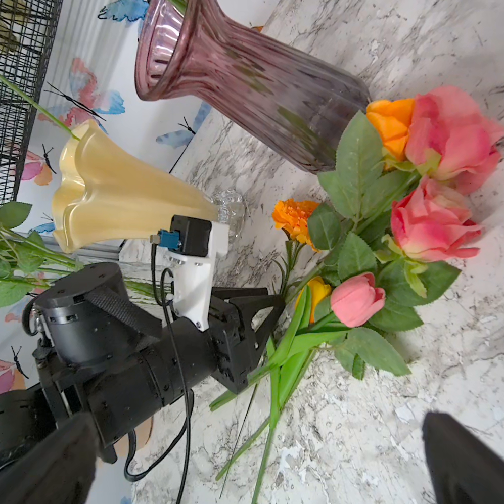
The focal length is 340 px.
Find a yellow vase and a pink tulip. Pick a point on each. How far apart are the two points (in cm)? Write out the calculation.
Yellow vase: at (115, 198), depth ~ 36.7 cm
Pink tulip: at (358, 297), depth ~ 27.7 cm
Difference across the image ~ 24.9 cm
Depth difference = 36.7 - 27.7 = 9.0 cm
Total distance = sqrt(difference across the image**2 + depth difference**2) = sqrt(24.9**2 + 9.0**2) = 26.5 cm
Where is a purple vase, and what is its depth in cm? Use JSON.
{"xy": [294, 101], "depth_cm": 29.9}
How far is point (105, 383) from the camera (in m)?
0.242
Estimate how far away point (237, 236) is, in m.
0.507
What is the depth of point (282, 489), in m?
0.377
